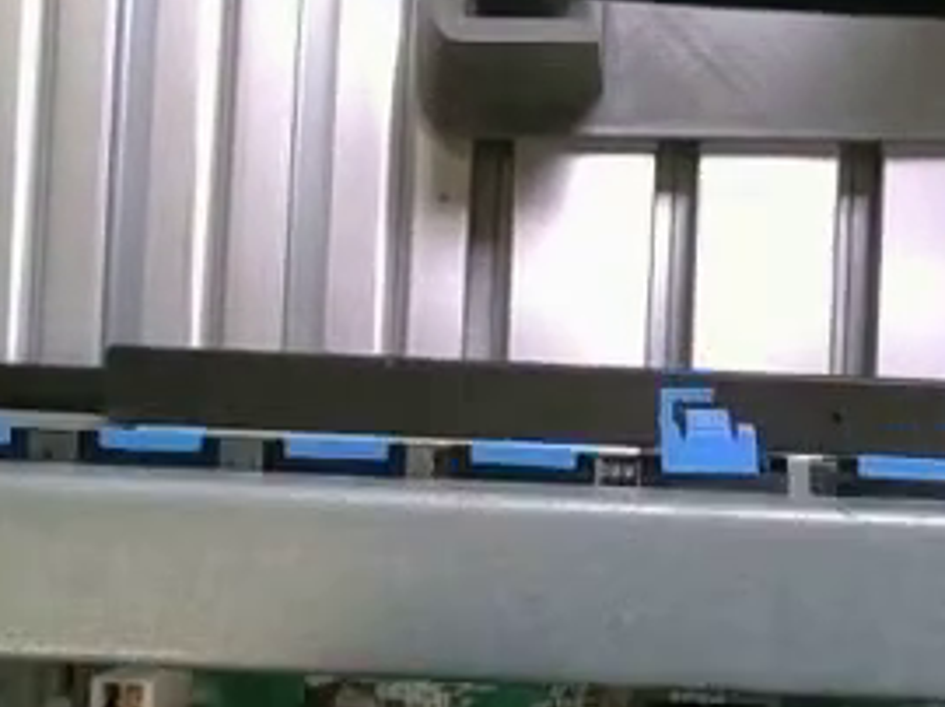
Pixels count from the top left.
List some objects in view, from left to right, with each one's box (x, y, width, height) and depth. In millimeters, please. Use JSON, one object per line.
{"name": "blue plastic clip", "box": [94, 424, 112, 31], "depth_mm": 148}
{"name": "blue plastic clip", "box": [280, 434, 112, 32], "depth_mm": 148}
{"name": "blue plastic clip", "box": [469, 441, 112, 35], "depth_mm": 146}
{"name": "blue plastic clip", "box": [658, 388, 105, 88], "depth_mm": 157}

